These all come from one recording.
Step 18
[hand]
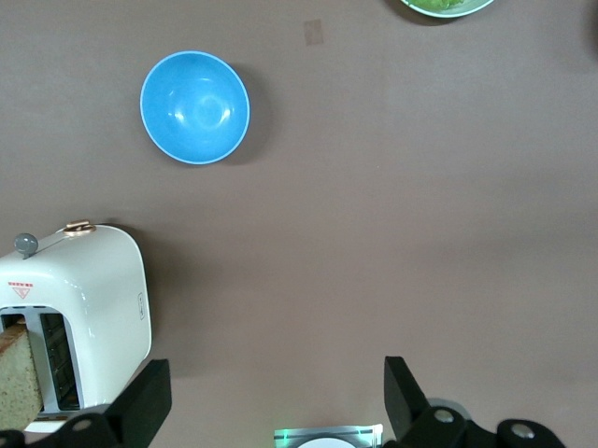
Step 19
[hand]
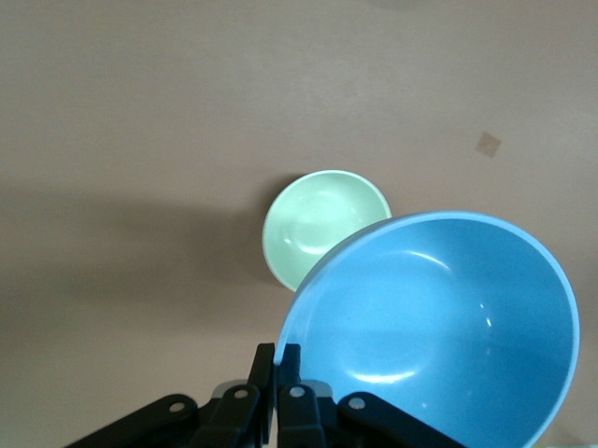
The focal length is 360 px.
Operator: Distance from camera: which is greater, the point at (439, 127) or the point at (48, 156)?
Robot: point at (439, 127)
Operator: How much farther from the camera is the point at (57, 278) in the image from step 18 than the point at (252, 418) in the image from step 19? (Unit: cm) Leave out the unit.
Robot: 28.1
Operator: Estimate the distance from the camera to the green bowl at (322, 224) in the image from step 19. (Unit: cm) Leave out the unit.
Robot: 40.0
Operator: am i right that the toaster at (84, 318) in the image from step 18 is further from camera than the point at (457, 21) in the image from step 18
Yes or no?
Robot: no
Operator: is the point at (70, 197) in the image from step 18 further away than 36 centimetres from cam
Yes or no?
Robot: yes
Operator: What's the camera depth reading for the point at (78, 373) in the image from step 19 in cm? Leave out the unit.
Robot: 40.3
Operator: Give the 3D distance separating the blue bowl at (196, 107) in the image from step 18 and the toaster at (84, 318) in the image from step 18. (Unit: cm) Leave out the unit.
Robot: 29.6
